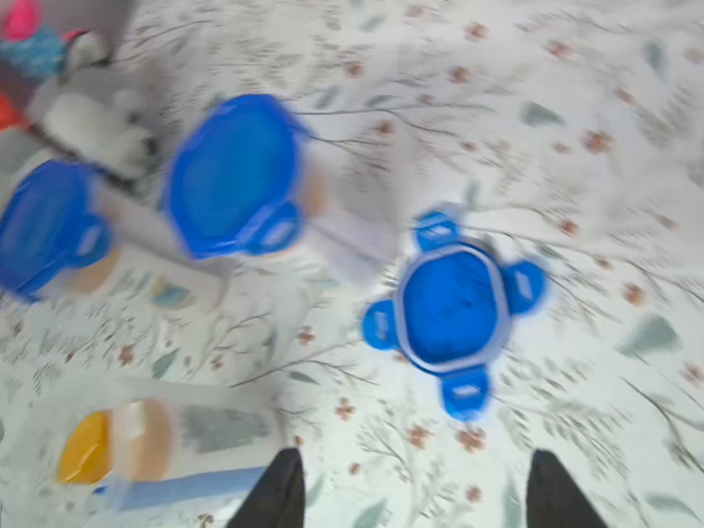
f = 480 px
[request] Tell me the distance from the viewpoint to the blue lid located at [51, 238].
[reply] around 29.9 centimetres
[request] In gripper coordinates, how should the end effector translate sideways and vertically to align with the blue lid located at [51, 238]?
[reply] left 23.0 centimetres and down 6.2 centimetres
